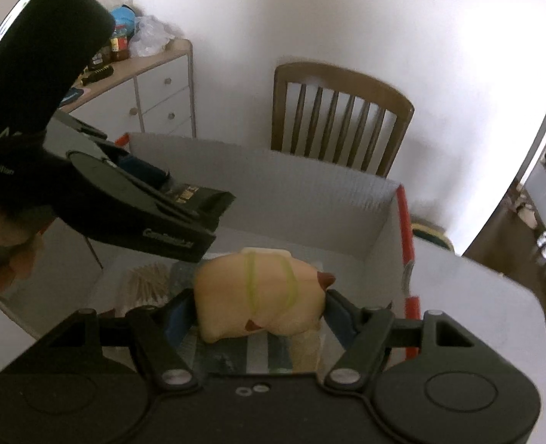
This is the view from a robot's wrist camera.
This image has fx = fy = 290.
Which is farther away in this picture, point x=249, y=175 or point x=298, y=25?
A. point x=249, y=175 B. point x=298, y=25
B.
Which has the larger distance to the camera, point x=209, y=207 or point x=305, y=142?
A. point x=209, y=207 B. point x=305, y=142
B.
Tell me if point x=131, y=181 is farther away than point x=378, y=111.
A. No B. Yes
A.
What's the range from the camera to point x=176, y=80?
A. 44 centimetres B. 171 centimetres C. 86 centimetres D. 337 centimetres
C.
